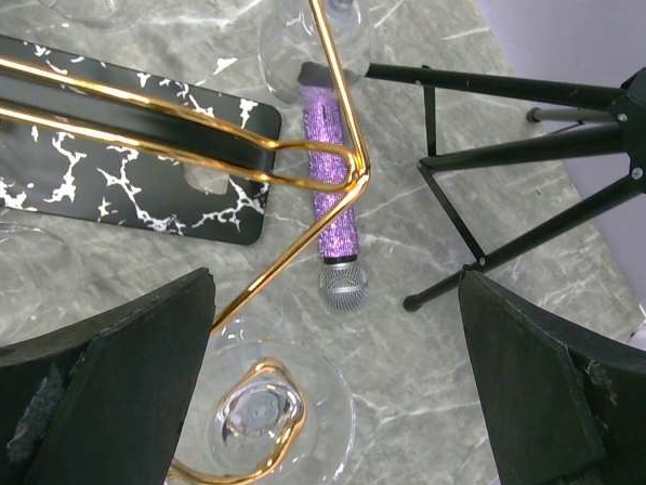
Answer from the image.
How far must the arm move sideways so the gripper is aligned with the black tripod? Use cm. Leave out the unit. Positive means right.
15.1
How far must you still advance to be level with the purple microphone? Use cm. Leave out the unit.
14.9
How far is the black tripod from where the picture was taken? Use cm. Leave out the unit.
21.0
